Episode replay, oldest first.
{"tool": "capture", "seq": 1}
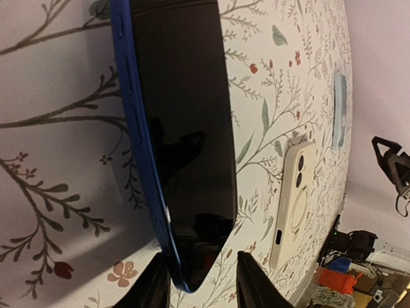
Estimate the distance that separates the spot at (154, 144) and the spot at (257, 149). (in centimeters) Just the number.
10.9

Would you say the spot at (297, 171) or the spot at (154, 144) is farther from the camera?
spot at (297, 171)

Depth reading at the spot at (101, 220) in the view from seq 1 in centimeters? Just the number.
8.2

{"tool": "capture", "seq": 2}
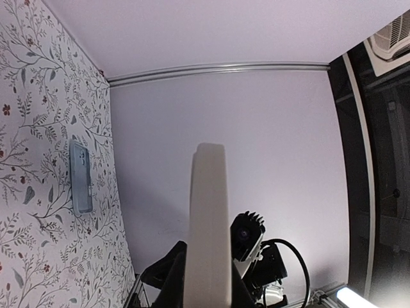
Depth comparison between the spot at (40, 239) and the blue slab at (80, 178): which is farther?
blue slab at (80, 178)

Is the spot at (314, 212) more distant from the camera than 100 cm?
no

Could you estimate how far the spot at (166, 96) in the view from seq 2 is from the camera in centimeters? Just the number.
77.6

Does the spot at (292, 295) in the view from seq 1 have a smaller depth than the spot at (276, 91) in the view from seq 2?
yes

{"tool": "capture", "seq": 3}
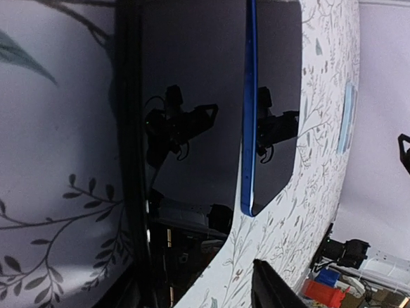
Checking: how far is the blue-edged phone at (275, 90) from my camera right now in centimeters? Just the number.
13.4

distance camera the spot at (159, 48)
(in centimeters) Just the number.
6.9

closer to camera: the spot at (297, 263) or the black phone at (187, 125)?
black phone at (187, 125)

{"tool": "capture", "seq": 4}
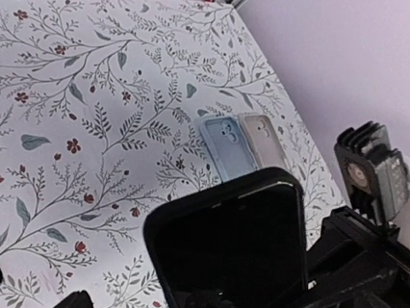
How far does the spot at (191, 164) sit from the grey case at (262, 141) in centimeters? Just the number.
17.2

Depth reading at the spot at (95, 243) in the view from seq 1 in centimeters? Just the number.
8.1

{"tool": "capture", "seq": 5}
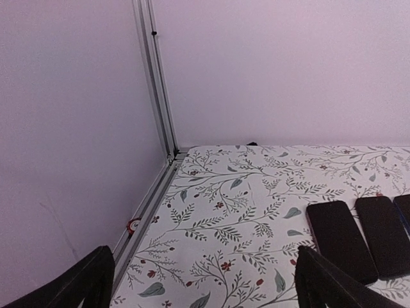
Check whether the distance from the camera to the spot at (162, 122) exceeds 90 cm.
no

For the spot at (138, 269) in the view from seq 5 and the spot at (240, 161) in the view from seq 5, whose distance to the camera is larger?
spot at (240, 161) in the view from seq 5

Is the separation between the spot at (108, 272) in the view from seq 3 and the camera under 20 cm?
yes

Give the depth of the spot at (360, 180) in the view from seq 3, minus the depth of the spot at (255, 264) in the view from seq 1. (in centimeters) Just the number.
63.6

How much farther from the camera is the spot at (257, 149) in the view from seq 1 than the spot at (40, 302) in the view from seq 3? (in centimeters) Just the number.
10.2

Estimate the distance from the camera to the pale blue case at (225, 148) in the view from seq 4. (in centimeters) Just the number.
48.6

